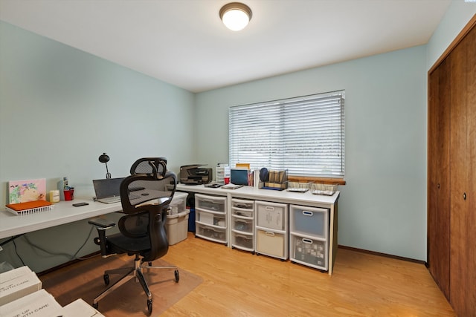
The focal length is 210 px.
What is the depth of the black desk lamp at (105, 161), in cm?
239.1
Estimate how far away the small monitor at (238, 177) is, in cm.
321.5
